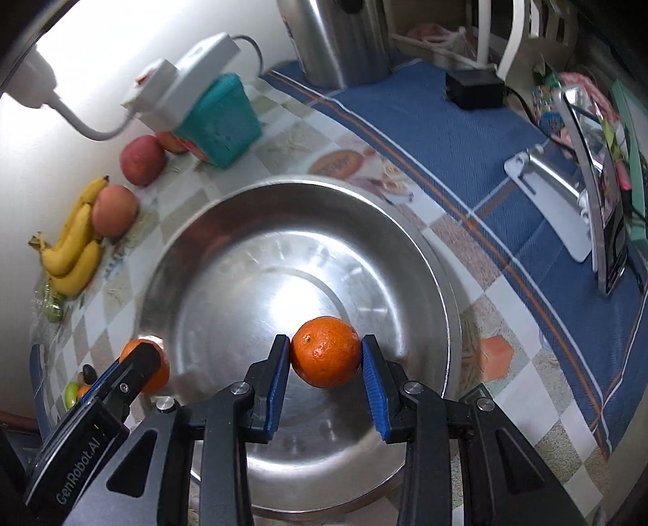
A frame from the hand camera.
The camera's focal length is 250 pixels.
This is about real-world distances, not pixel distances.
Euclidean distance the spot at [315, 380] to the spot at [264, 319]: 79 millimeters
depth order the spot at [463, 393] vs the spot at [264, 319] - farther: The spot at [264, 319]
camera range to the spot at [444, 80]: 221 millimeters
